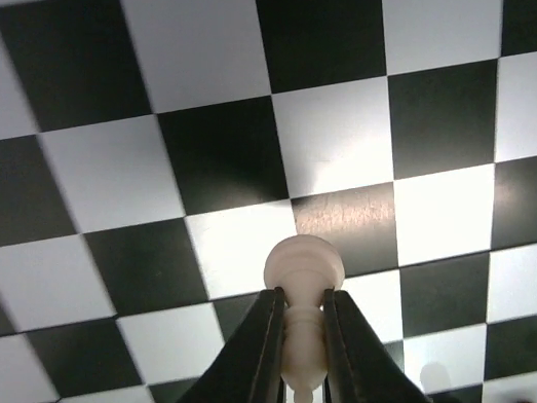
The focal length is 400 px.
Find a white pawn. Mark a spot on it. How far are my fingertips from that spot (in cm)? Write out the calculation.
Where the fingertips would meet: at (305, 314), depth ≈ 9.5 cm
White pawn: at (304, 264), depth ≈ 10.0 cm
Ahead = object depth - fingertip depth = 10.0 - 9.5 = 0.5 cm
Right of the fingertips ≈ 0.0 cm
Down from the fingertips ≈ -1.1 cm
Straight-line distance = √(ahead² + right² + down²) = √(0.5² + 0.0² + (-1.1)²) = 1.2 cm
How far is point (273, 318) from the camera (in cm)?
7.6
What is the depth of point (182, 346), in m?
0.138
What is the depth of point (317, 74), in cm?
10.6
